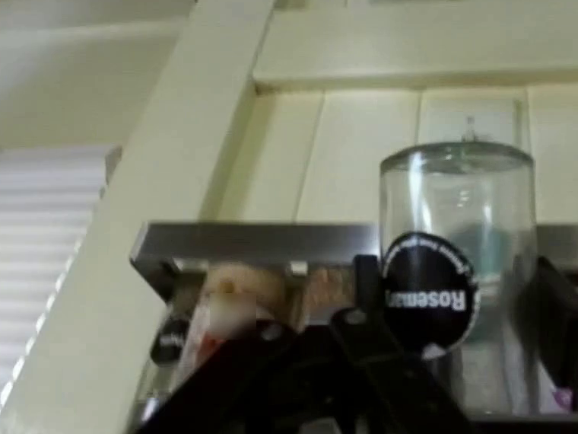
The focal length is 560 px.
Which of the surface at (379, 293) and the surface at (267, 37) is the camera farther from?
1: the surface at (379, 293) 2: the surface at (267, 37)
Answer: 2
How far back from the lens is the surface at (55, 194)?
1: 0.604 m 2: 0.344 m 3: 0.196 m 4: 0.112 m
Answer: 1
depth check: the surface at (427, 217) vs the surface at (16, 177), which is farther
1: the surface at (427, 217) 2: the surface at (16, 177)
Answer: 2
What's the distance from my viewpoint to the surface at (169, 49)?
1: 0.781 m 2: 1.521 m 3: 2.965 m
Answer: 1
